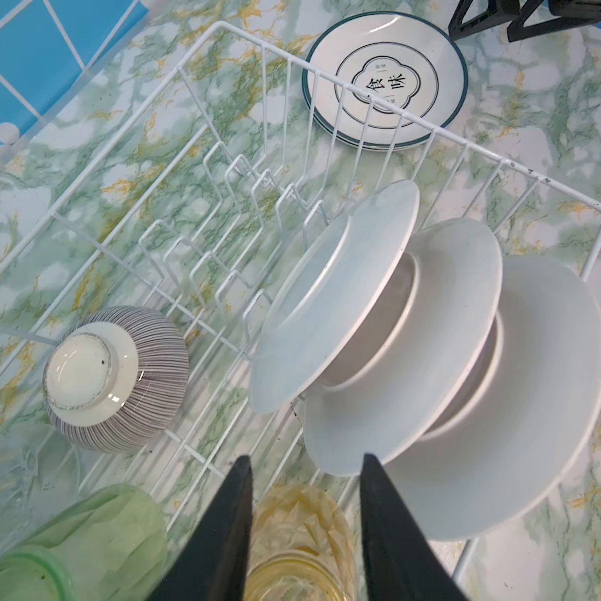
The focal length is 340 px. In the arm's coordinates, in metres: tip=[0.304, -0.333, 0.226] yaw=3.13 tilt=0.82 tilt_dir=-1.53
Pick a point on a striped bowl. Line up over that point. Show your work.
Striped bowl: pixel (116, 377)
Where the gripper would land: (311, 437)
Gap right in the image ~ -0.138 m
Gap up in the image ~ 0.036 m
Image right, in the arm's axes = (cos(yaw), sin(yaw)) = (cos(3.13), sin(3.13)) = (-1.000, 0.012)
Image up, in the arm's axes = (-sin(yaw), cos(yaw)) = (-0.012, -1.000)
Move = gap right * image right + gap up * image up = -0.138 * (-1.000, 0.012) + 0.036 * (-0.012, -1.000) = (0.138, -0.038) m
Goal = tip + move = (0.304, -0.333) + (0.138, -0.038) = (0.442, -0.371) m
Distance to move = sqrt(0.138**2 + (-0.038)**2) = 0.143 m
Lined up to begin with (within 0.02 m)? 0.143 >= 0.02, so no
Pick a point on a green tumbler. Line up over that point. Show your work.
Green tumbler: pixel (78, 546)
Where the gripper would land: (311, 437)
Gap right in the image ~ -0.135 m
Gap up in the image ~ -0.054 m
Image right, in the arm's axes = (cos(yaw), sin(yaw)) = (cos(3.13), sin(3.13)) = (-1.000, 0.012)
Image up, in the arm's axes = (-sin(yaw), cos(yaw)) = (-0.012, -1.000)
Move = gap right * image right + gap up * image up = -0.135 * (-1.000, 0.012) + (-0.054) * (-0.012, -1.000) = (0.136, 0.052) m
Goal = tip + move = (0.304, -0.333) + (0.136, 0.052) = (0.440, -0.281) m
Distance to move = sqrt(0.136**2 + 0.052**2) = 0.146 m
Lined up to begin with (within 0.02 m)? 0.146 >= 0.02, so no
